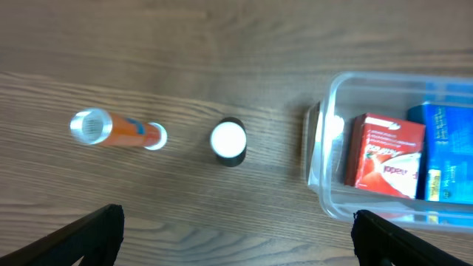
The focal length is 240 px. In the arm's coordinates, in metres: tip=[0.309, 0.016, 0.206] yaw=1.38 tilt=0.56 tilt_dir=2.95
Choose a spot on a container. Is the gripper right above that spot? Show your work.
Container: at (330, 114)
Where the gripper would land: (236, 176)
Offset right in the image ≈ 0.085 m
Offset up in the image ≈ 0.063 m
Image right, in the arm's axes = (cos(yaw), sin(yaw)) = (cos(1.38), sin(1.38)) = (0.190, 0.982)
Image up, in the arm's axes = (-sin(yaw), cos(yaw)) = (-0.982, 0.190)
Move = offset right × image right + offset up × image up = 0.085 × (0.190, 0.982) + 0.063 × (-0.982, 0.190) = (-0.046, 0.095) m
Target = tip + move = (0.309, 0.016) + (-0.046, 0.095) = (0.263, 0.111) m
Distance to move = √((-0.046)² + 0.095²) = 0.106 m
Lined up (within 0.02 m)? 0.106 ≥ 0.02, so no
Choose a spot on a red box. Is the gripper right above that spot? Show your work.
Red box: at (386, 145)
Where the gripper would land: (236, 176)
Offset right in the image ≈ 0.172 m
Offset up in the image ≈ 0.040 m
Image right, in the arm's axes = (cos(yaw), sin(yaw)) = (cos(1.38), sin(1.38)) = (0.190, 0.982)
Image up, in the arm's axes = (-sin(yaw), cos(yaw)) = (-0.982, 0.190)
Move = offset right × image right + offset up × image up = 0.172 × (0.190, 0.982) + 0.040 × (-0.982, 0.190) = (-0.007, 0.177) m
Target = tip + move = (0.309, 0.016) + (-0.007, 0.177) = (0.302, 0.193) m
Distance to move = √((-0.007)² + 0.177²) = 0.177 m
Lined up (within 0.02 m)? 0.177 ≥ 0.02, so no
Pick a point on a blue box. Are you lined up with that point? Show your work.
Blue box: at (446, 171)
Where the gripper would land: (236, 176)
Offset right in the image ≈ 0.235 m
Offset up in the image ≈ 0.011 m
Image right, in the arm's axes = (cos(yaw), sin(yaw)) = (cos(1.38), sin(1.38)) = (0.190, 0.982)
Image up, in the arm's axes = (-sin(yaw), cos(yaw)) = (-0.982, 0.190)
Move = offset right × image right + offset up × image up = 0.235 × (0.190, 0.982) + 0.011 × (-0.982, 0.190) = (0.034, 0.233) m
Target = tip + move = (0.309, 0.016) + (0.034, 0.233) = (0.343, 0.249) m
Distance to move = √(0.034² + 0.233²) = 0.235 m
Lined up (within 0.02 m)? 0.235 ≥ 0.02, so no
